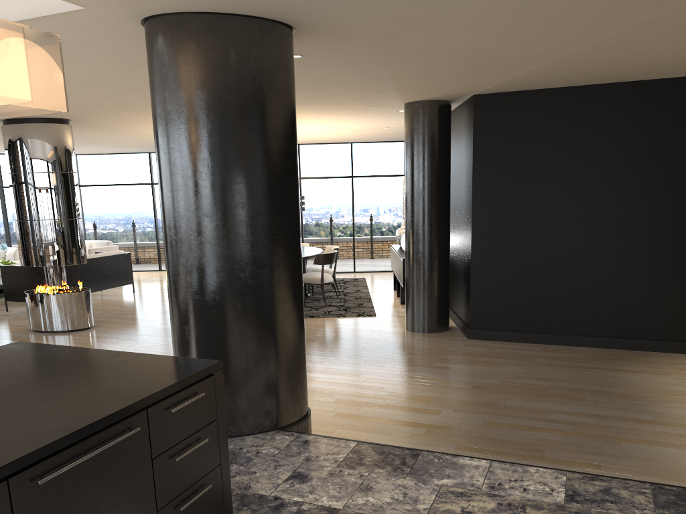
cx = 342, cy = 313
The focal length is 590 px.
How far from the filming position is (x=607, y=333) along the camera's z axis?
6373 millimetres

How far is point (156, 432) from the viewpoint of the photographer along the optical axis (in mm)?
2091

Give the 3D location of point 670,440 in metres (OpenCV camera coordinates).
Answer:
(2.26, 0.87, 4.08)

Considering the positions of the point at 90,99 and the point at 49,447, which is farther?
the point at 90,99

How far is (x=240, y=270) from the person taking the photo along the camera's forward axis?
142 inches

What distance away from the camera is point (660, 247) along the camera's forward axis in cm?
602

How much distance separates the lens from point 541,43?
422 cm

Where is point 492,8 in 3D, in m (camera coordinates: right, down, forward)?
(0.84, -1.73, 3.35)

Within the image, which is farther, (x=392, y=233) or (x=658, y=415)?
(x=392, y=233)

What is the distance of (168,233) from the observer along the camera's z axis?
359cm

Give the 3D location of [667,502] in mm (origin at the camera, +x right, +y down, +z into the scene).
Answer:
(1576, 917, 2872)

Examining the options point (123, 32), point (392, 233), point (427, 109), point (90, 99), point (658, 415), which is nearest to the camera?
point (123, 32)

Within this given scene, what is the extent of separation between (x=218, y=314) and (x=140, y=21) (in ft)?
5.75

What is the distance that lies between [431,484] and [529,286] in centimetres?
402

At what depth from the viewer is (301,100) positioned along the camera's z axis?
21.4 feet

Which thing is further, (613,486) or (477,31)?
(477,31)

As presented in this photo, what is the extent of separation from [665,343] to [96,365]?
574 cm

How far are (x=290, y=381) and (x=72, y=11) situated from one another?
8.09 ft

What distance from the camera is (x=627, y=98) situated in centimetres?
587

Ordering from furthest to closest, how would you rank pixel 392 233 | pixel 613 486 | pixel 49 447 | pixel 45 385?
pixel 392 233
pixel 613 486
pixel 45 385
pixel 49 447

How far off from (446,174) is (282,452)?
452 centimetres

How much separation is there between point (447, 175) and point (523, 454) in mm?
4001

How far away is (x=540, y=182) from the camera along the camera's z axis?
6325mm
